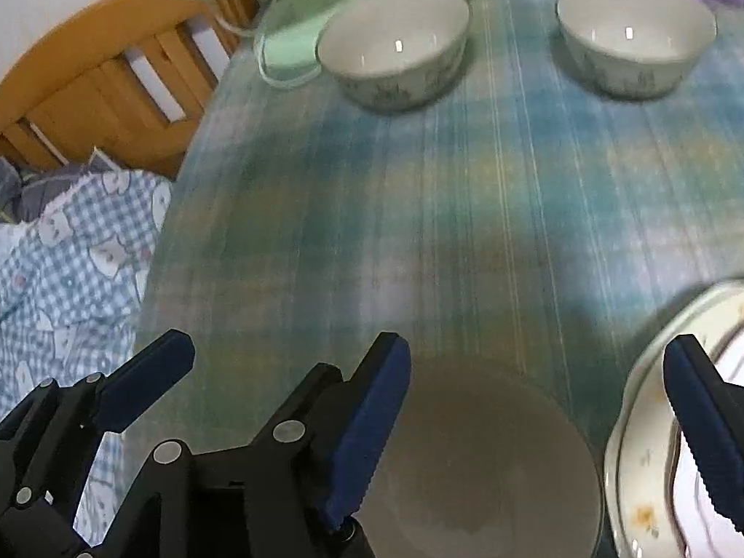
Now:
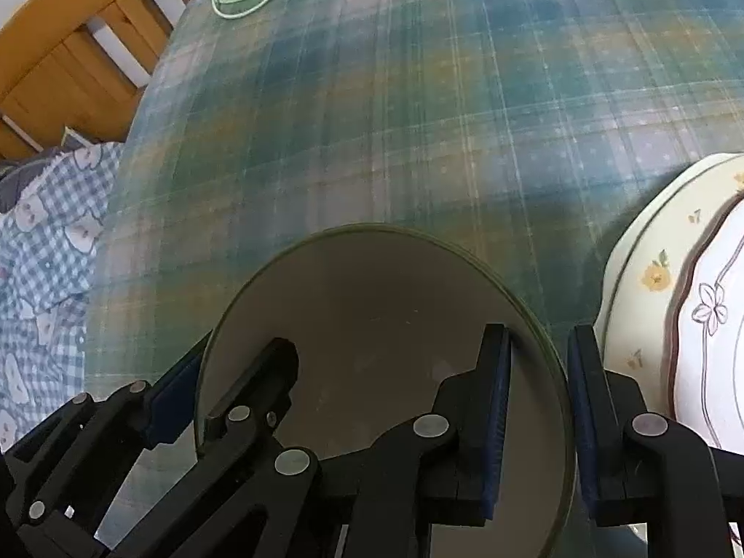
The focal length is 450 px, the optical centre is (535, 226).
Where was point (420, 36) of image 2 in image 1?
[466, 138]
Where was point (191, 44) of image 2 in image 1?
[237, 105]
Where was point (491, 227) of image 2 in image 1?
[528, 333]
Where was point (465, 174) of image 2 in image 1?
[507, 283]
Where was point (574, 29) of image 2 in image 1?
[608, 143]
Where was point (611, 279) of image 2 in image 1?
[631, 392]
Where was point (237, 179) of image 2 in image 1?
[291, 259]
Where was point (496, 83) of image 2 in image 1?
[536, 195]
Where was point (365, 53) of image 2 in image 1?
[414, 149]
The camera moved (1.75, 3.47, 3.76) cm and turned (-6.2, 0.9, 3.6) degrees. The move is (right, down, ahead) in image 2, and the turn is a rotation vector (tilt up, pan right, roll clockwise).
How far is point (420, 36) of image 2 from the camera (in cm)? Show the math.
In image 1: (466, 138)
Lens distortion: too large to triangulate
Depth ≈ 29.0 cm
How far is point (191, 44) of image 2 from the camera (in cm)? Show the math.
In image 1: (237, 105)
Lens distortion: too large to triangulate
Depth ≈ 31.6 cm
